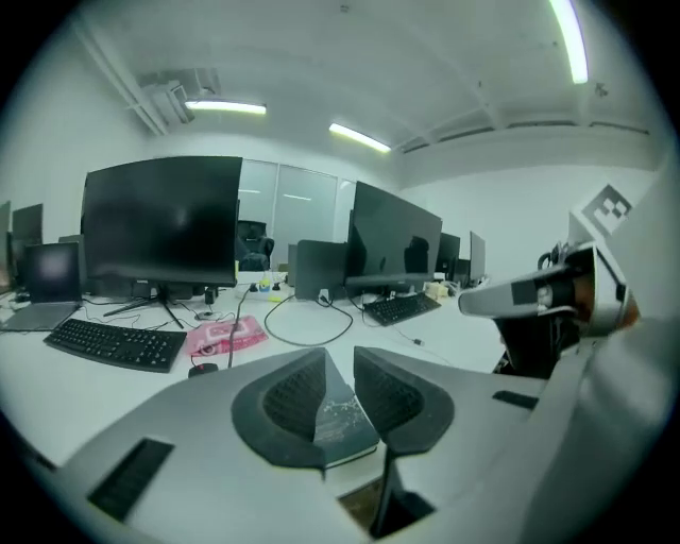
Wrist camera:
(1) Tell me the distance from the viewpoint to the spot at pixel (x=260, y=202). Answer in inches.
Solution: 108.5
(2) depth from camera for the spot at pixel (x=359, y=269)
Answer in inches.
Solution: 23.2
(3) Find the depth of the spot at pixel (x=299, y=208). Answer in inches.
Solution: 122.4
